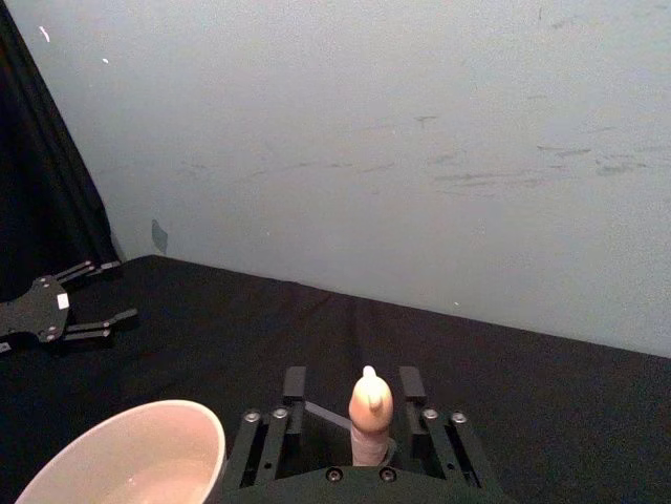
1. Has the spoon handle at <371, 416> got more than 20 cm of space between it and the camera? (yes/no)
No.
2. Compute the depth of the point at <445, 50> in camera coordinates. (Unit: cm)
I'd say 36.0 cm.
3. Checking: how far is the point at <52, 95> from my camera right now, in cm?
Maybe 84.9 cm.
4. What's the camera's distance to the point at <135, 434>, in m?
I'd estimate 0.306 m.
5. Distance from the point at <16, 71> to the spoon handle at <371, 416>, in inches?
40.2 in
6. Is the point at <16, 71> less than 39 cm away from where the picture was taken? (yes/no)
No.
